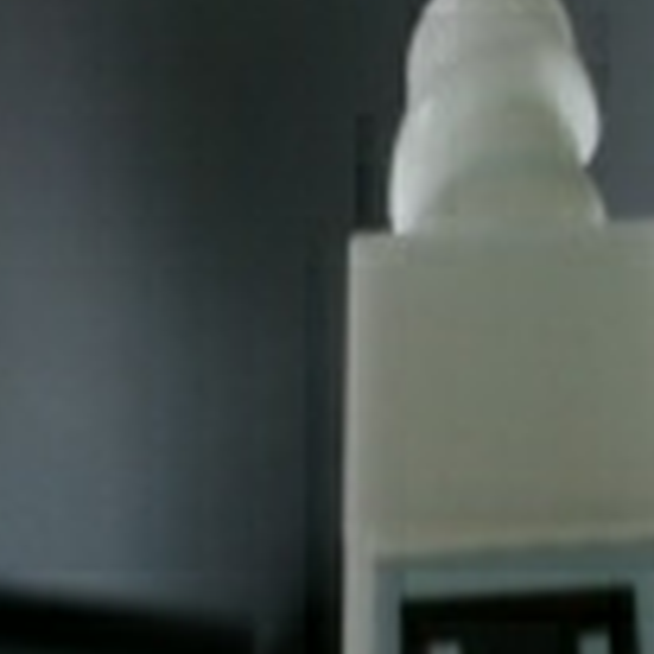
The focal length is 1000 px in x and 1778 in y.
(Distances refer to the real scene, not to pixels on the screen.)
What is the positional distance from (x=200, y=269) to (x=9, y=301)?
6.7 cm

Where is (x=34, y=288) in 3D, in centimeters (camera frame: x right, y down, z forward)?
(-10.0, -0.7, 36.8)

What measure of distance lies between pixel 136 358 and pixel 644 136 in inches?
7.48

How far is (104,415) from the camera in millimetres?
404

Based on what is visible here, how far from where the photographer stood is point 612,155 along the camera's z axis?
327 mm

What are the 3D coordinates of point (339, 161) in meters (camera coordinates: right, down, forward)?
(0.004, -0.030, 0.332)

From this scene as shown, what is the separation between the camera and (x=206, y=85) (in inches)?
12.57

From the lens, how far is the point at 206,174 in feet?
1.107

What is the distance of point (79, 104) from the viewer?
32.5cm

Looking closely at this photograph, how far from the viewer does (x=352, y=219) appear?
1.134ft

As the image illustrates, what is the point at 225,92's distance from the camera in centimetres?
32.0

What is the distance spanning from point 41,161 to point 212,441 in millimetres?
102

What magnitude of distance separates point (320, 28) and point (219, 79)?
34 mm

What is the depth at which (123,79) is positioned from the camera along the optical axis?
0.319 metres

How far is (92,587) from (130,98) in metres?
0.186

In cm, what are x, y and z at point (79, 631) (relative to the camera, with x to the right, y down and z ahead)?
(-11.5, 8.1, 48.6)

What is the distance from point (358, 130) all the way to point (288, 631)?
8.07 inches

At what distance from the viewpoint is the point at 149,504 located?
435 millimetres
